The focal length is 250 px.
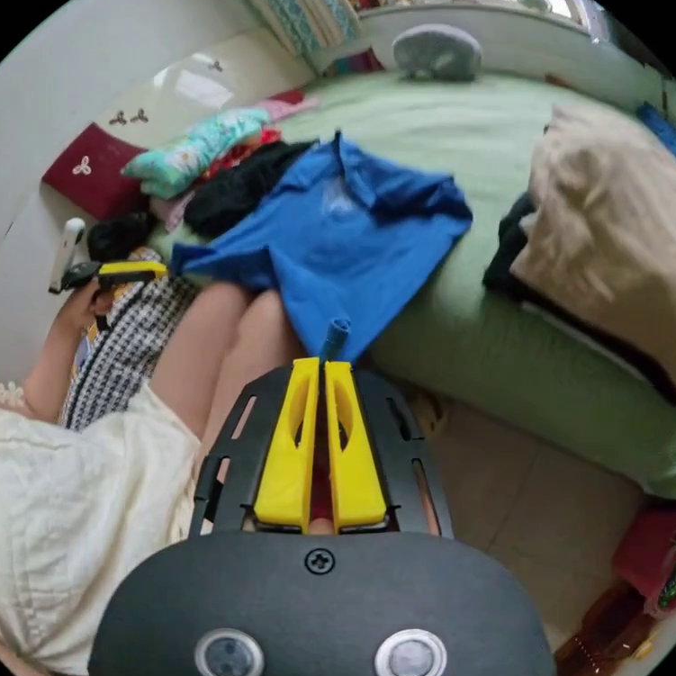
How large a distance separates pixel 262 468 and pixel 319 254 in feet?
1.103

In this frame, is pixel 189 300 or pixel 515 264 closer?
pixel 515 264

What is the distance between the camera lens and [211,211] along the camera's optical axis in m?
0.532

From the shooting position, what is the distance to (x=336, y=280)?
33.3cm

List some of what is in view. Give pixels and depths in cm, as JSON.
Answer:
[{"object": "houndstooth bag", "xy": [120, 347], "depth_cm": 59.3}]

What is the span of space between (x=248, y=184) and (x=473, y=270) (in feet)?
1.722

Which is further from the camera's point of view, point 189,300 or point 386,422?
point 189,300

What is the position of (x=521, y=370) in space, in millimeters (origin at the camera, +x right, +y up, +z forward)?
(195, -29, 223)

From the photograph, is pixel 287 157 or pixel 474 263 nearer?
pixel 474 263

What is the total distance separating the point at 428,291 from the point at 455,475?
0.509 m

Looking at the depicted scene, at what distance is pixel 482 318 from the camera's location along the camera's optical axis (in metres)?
0.245

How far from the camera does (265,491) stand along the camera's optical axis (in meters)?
0.059

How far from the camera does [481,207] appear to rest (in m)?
0.296

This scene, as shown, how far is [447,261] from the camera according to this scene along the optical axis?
0.277 m

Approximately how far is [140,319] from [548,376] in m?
0.945

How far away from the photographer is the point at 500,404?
0.836 ft

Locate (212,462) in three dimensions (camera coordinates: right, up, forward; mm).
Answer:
(-39, -38, 66)

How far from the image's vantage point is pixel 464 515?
1.556ft
